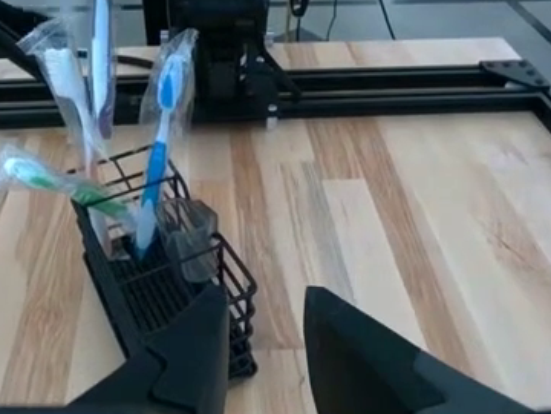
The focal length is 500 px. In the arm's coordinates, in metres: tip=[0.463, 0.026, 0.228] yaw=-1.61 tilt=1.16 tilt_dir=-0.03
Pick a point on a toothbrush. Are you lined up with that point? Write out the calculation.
Toothbrush: at (173, 80)
Spot straight below the gripper: below the picture
Offset right in the picture ~ -0.039 m
Offset up in the picture ~ 0.191 m
Picture right, in the arm's axes = (cos(yaw), sin(yaw)) = (cos(-1.61), sin(-1.61)) = (-0.039, -0.999)
Picture up, in the arm's axes = (-sin(yaw), cos(yaw)) = (0.999, -0.039)
Move = offset right * picture right + offset up * picture up = -0.039 * (-0.039, -0.999) + 0.191 * (0.999, -0.039) = (0.192, 0.032) m
Target = tip + move = (0.463, 0.026) + (0.192, 0.032) = (0.655, 0.058) m
Length of the move = sqrt(0.192**2 + 0.032**2) = 0.195 m
Lined up (within 0.02 m)? 0.195 >= 0.02, so no
